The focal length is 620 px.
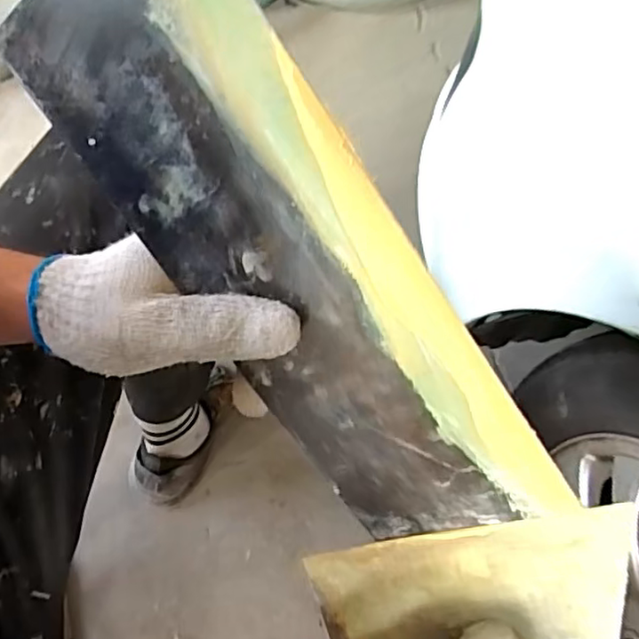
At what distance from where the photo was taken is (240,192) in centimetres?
23.6

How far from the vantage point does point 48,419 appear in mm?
407

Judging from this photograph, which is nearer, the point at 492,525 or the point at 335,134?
the point at 335,134

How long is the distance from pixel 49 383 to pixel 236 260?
0.23m

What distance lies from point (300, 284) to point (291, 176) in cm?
4.2

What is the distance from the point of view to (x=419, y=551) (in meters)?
0.31

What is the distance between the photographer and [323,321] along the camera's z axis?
25.5cm

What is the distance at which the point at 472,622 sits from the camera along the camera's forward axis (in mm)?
305

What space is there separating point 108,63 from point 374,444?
0.19 m

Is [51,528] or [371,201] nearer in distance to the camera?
[371,201]

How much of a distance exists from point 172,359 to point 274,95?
0.11 metres

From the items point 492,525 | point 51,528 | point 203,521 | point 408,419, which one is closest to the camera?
point 408,419

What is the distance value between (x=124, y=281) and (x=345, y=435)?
0.12 metres

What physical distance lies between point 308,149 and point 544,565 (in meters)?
0.21

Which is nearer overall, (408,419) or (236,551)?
(408,419)

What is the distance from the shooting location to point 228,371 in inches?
32.30

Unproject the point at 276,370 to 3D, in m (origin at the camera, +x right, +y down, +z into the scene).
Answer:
(-0.020, 0.022, 0.268)

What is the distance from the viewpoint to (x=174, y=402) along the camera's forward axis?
635mm

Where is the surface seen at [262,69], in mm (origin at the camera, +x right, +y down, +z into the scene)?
(-21, -83, 214)

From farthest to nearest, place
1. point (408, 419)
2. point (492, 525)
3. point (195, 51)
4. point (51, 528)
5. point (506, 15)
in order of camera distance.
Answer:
1. point (506, 15)
2. point (51, 528)
3. point (492, 525)
4. point (408, 419)
5. point (195, 51)

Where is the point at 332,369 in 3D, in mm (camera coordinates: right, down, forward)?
(4, 21, 265)

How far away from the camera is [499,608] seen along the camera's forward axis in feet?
1.00

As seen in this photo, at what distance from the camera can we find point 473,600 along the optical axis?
0.30 m
